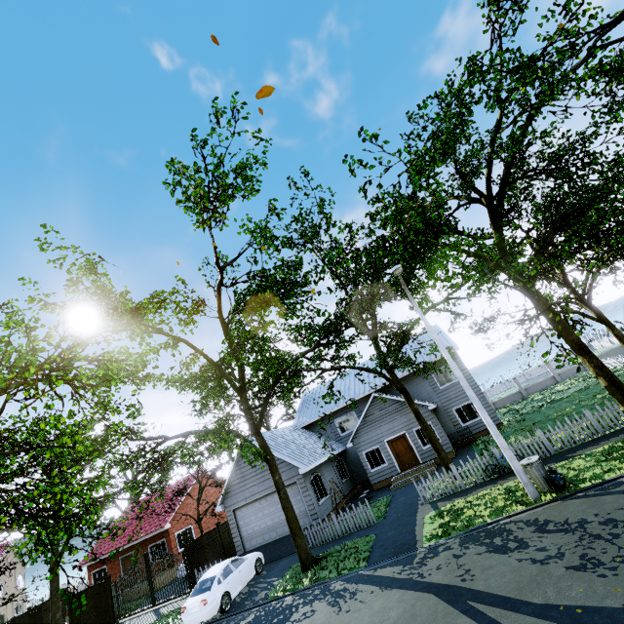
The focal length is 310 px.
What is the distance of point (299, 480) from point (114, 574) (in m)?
21.8

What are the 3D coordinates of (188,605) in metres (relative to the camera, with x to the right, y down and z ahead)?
(-5.13, 12.22, 12.97)

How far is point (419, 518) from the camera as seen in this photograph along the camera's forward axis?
43.2 feet

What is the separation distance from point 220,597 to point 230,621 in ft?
4.05

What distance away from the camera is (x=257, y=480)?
65.2ft

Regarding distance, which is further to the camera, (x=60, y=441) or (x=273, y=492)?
(x=273, y=492)

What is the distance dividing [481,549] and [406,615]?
2951 millimetres

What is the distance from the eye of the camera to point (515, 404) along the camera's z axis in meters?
30.8

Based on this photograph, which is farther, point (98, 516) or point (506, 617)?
point (98, 516)

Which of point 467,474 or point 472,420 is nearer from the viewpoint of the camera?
point 467,474

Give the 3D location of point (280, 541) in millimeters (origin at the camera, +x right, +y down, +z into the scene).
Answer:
(-1827, 13235, 17984)

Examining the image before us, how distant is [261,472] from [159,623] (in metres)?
8.14

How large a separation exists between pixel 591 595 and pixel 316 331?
1481cm

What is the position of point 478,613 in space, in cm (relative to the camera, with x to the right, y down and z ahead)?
(351, 637, 659)

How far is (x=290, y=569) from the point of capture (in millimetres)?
14430

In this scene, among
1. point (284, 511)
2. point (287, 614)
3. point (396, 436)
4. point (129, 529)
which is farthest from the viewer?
point (129, 529)

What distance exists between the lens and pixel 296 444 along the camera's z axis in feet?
73.9

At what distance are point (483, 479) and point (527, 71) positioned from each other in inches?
587

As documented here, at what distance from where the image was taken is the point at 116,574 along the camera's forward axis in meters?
26.6

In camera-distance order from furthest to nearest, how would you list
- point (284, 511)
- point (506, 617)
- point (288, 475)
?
1. point (288, 475)
2. point (284, 511)
3. point (506, 617)

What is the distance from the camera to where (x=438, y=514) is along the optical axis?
12719mm

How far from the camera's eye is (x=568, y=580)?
6.33 m

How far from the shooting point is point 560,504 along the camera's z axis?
9.38 m
